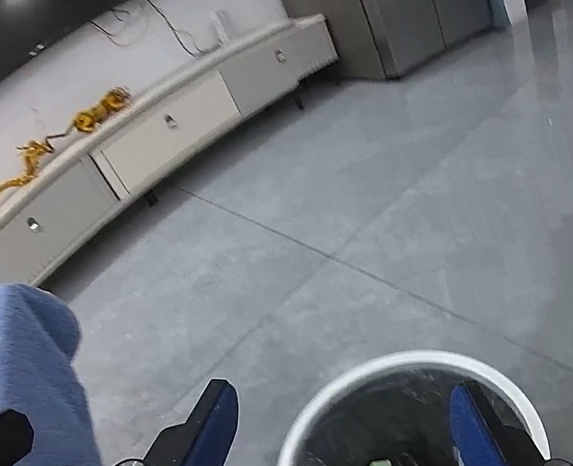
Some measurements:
- Between the white round trash bin @ (287, 462) and the point at (140, 34), which is further from where the shot was taken?
- I think the point at (140, 34).
- Is the point at (452, 378) set back farther from the camera than the point at (159, 171)? Yes or no?
- No.
- Tell me how far it is between the point at (140, 34) and the white round trash bin @ (287, 462). I need it in meters.
- 1.78 m
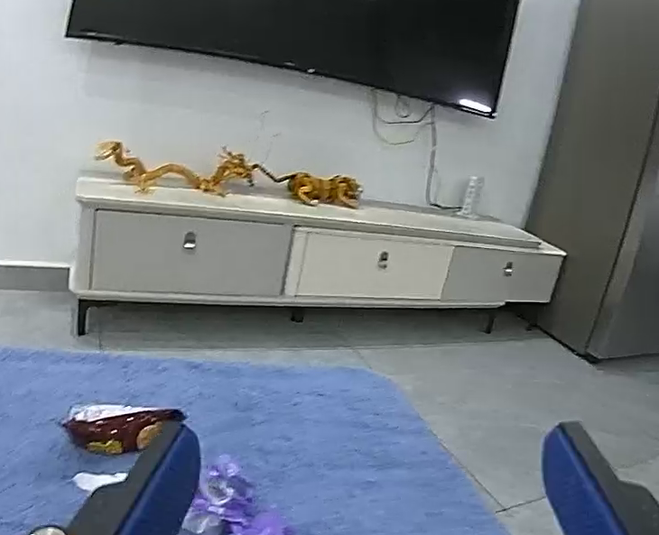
- Between the point at (218, 59) and the purple wrapper @ (235, 507), which is further from where the shot was taken?
- I think the point at (218, 59).
- Is the point at (207, 352) set back farther from the camera than the dark red snack bag @ (118, 428)? Yes or no?
- Yes.
- Tell me how far it is between the dark red snack bag @ (118, 428) and the point at (207, 352). I need it in meters.
- 1.15 m
